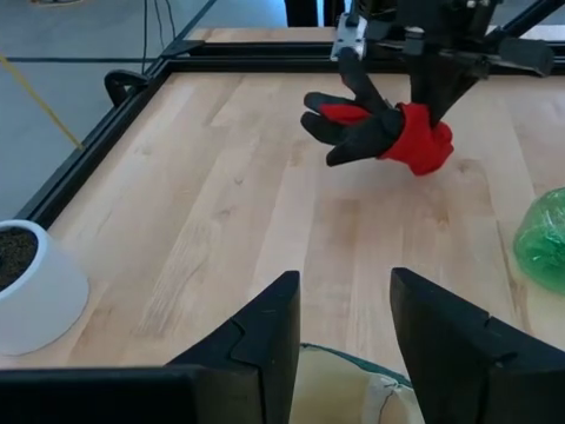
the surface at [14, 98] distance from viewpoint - 260.4 centimetres
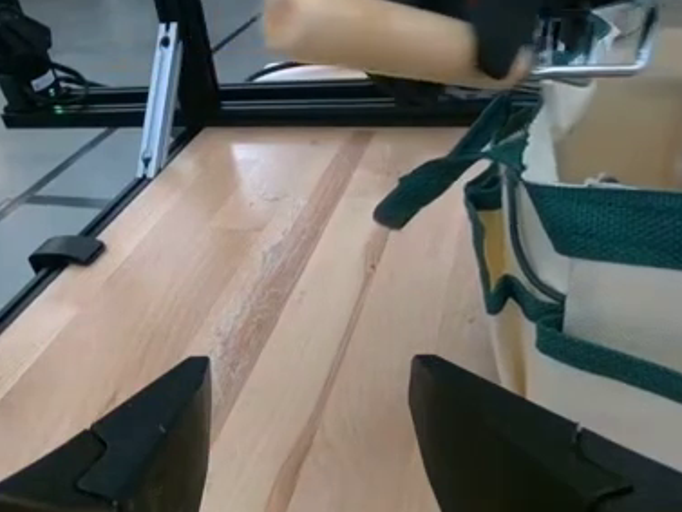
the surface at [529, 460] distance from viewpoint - 7.1 centimetres
